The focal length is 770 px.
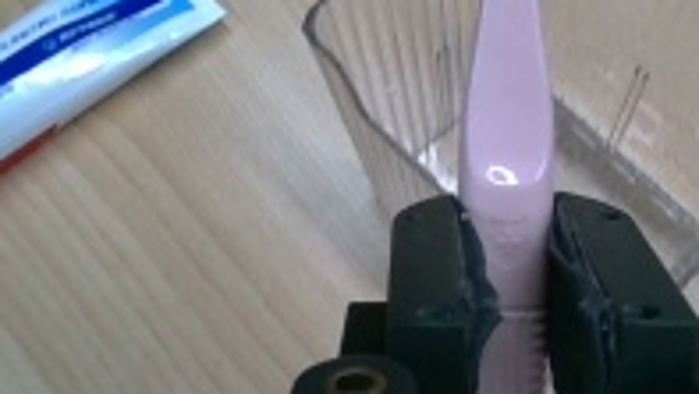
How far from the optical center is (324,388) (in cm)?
7.0

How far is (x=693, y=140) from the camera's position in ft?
0.818

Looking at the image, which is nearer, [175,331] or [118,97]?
[175,331]

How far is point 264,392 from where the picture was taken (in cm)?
26.7

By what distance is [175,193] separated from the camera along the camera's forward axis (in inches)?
11.87

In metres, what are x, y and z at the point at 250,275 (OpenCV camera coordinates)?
(-0.035, 0.028, 0.284)

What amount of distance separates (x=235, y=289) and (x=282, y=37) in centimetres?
10.7

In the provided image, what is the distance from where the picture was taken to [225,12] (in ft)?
1.057

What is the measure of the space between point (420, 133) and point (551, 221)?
7.29 inches

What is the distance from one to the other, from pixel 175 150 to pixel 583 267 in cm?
24.4

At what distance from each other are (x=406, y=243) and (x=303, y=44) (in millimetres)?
241

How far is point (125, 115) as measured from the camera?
319 mm

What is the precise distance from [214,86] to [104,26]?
0.047 meters

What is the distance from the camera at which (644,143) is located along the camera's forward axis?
27.4 cm

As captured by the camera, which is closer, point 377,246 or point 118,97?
point 377,246

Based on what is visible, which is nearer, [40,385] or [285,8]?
[40,385]

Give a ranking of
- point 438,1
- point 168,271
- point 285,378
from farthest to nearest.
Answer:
1. point 168,271
2. point 285,378
3. point 438,1

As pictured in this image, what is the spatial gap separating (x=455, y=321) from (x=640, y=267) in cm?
2.4

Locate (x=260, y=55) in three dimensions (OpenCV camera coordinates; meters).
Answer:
(-0.035, -0.057, 0.320)

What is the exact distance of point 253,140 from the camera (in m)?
0.305

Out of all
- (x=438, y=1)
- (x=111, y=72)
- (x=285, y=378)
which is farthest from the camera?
(x=111, y=72)

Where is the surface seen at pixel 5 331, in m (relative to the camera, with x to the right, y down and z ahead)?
(-0.122, 0.049, 0.290)

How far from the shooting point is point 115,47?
31.1 cm
